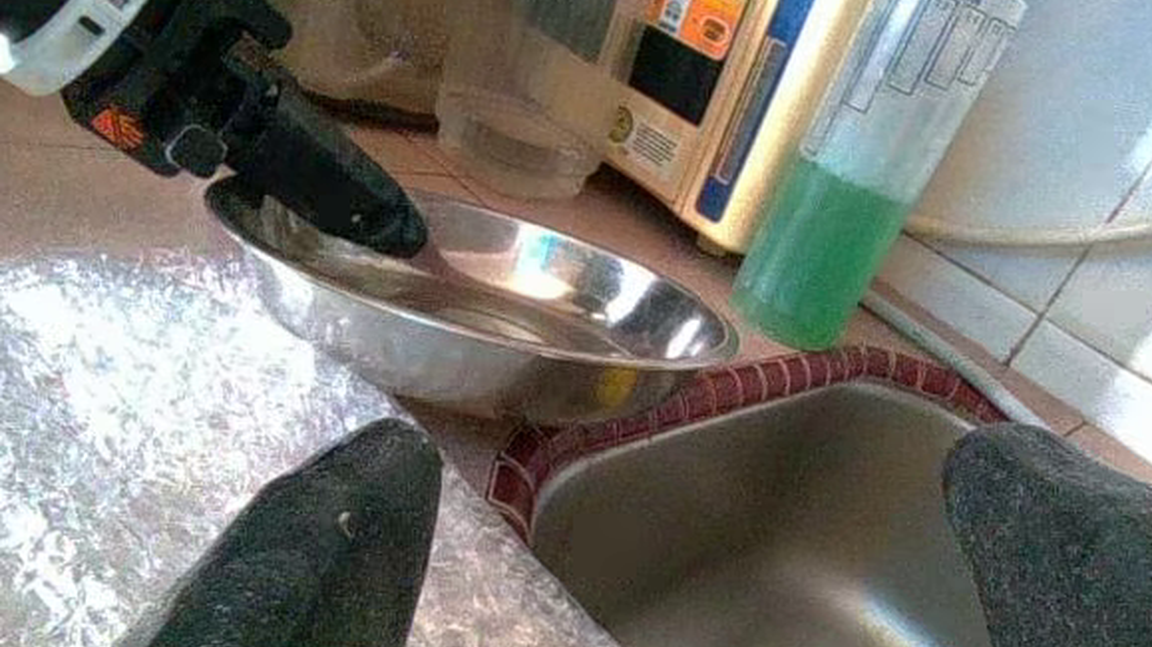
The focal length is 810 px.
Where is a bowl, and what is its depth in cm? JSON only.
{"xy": [520, 319], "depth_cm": 30.3}
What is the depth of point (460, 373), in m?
0.195
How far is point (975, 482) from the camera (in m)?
0.094
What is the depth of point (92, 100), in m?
0.214
